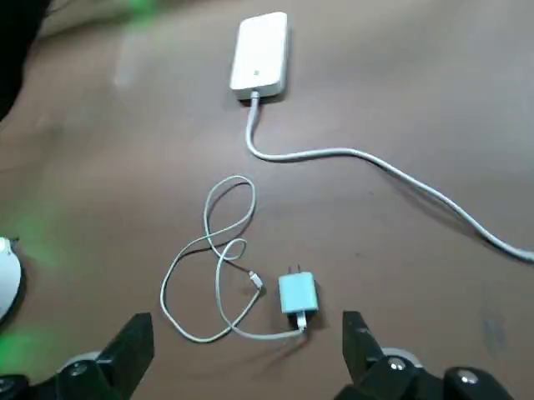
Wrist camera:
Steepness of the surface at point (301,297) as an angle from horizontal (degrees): 2 degrees
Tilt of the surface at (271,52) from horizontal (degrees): 1 degree
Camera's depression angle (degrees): 59 degrees
